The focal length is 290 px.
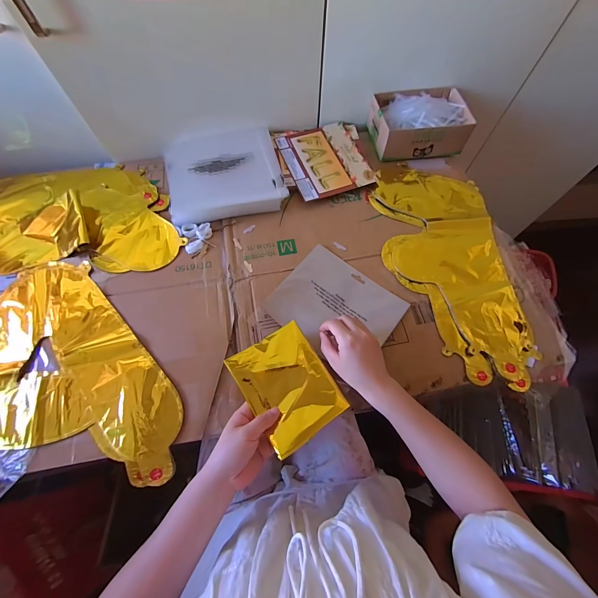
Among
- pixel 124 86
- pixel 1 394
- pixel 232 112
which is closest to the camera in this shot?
pixel 1 394

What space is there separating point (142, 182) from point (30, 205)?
21.0 cm

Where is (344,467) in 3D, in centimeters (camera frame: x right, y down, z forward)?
(8.2, 30.6, 53.3)

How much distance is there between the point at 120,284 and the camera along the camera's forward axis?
512mm

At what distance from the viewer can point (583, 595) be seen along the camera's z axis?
0.244 meters

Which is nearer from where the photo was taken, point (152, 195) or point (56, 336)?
point (56, 336)

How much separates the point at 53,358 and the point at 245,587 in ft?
1.406

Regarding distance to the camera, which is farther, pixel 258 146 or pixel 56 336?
pixel 258 146

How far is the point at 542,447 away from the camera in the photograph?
0.664 m

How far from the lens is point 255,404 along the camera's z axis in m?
0.394

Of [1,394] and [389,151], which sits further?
[389,151]

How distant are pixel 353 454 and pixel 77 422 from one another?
453mm

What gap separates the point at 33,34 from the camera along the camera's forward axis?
0.432 meters

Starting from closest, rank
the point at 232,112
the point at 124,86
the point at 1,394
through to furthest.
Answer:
the point at 1,394 → the point at 124,86 → the point at 232,112

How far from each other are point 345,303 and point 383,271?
9.4 cm

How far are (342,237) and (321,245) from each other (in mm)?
45

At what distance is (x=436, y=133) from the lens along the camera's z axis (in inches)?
23.28

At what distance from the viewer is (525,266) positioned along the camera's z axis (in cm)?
53.1

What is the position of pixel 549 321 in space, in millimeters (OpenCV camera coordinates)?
(417, 38, 489)

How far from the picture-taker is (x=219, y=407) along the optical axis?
43.9cm

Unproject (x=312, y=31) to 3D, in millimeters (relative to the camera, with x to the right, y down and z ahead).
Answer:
(25, -507, 558)

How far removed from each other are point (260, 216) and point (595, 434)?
243.2 centimetres

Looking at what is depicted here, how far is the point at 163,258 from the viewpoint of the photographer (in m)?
0.533
